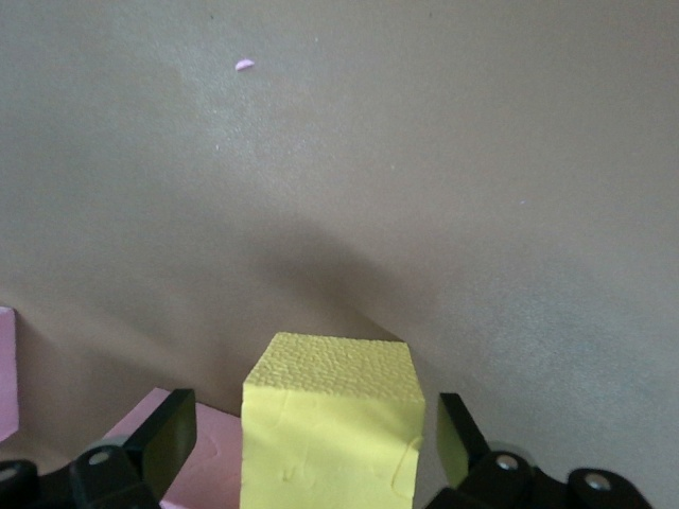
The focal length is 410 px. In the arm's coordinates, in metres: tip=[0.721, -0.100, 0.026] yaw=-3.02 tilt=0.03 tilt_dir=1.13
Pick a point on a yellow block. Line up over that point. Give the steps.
Yellow block: at (333, 416)
Spot straight below the gripper: (317, 414)
Gap right in the image ≈ 0.009 m
Gap up in the image ≈ 0.015 m
Image right, in the arm's axes = (cos(yaw), sin(yaw)) = (cos(-3.02), sin(-3.02)) = (-0.993, -0.121)
Image up, in the arm's axes = (-sin(yaw), cos(yaw)) = (0.121, -0.993)
Move = gap right × image right + gap up × image up = 0.009 × (-0.993, -0.121) + 0.015 × (0.121, -0.993) = (-0.007, -0.016) m
Target = tip + move = (0.721, -0.100) + (-0.007, -0.016) = (0.714, -0.116) m
Length of the move = √((-0.007)² + (-0.016)²) = 0.017 m
Lined up to begin with (within 0.02 m)? 0.017 < 0.02, so yes
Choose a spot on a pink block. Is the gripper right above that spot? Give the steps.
Pink block: at (206, 483)
Spot straight below the gripper: (317, 414)
Gap right in the image ≈ -0.041 m
Gap up in the image ≈ -0.018 m
Image right, in the arm's axes = (cos(yaw), sin(yaw)) = (cos(-3.02), sin(-3.02)) = (-0.993, -0.121)
Image up, in the arm's axes = (-sin(yaw), cos(yaw)) = (0.121, -0.993)
Move = gap right × image right + gap up × image up = -0.041 × (-0.993, -0.121) + (-0.018) × (0.121, -0.993) = (0.039, 0.023) m
Target = tip + move = (0.721, -0.100) + (0.039, 0.023) = (0.760, -0.077) m
Length of the move = √(0.039² + 0.023²) = 0.045 m
Lined up (within 0.02 m)? 0.045 ≥ 0.02, so no
